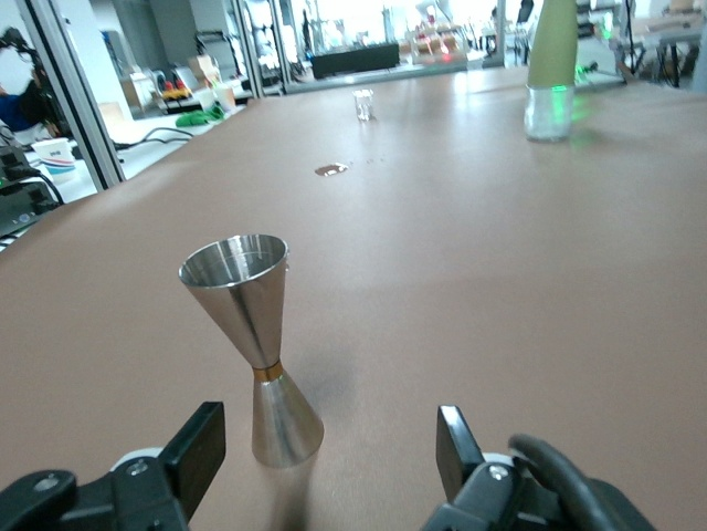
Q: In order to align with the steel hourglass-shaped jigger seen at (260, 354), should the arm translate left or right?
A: left
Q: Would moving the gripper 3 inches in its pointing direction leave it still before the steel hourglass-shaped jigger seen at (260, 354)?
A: no
